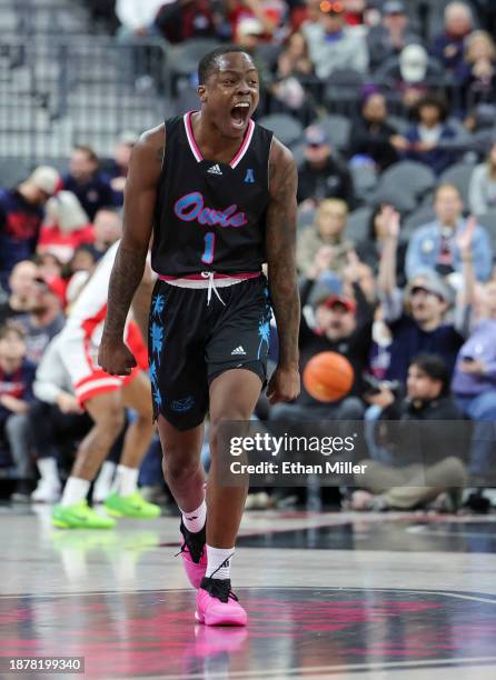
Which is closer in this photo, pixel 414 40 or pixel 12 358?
pixel 12 358

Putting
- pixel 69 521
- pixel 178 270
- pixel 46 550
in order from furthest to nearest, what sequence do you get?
pixel 69 521
pixel 46 550
pixel 178 270

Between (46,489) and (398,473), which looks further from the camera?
(46,489)

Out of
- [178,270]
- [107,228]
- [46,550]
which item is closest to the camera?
[178,270]

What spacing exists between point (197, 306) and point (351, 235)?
29.7 feet

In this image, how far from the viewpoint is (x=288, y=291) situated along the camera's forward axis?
238 inches

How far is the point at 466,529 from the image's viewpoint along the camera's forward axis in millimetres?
10281

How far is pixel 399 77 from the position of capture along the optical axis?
57.1ft

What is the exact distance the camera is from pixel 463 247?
42.6 feet

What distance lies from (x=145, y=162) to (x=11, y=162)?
451 inches

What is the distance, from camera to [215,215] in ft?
19.4

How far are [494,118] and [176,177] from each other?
36.3 feet

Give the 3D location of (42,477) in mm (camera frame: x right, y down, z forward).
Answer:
(-1776, 1189, 13359)

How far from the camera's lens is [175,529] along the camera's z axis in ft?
34.5

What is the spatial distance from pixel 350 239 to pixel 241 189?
885 centimetres

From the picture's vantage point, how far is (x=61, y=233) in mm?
15328

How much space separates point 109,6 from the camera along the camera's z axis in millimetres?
19922

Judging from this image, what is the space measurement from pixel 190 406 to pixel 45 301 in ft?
25.6

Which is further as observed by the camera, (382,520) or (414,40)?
(414,40)

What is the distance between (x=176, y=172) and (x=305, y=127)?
11481mm

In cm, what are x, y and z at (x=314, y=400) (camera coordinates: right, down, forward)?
(54, 49, 1256)

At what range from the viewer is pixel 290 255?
6.03 m

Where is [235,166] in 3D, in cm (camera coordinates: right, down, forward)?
(-5, -67, 593)
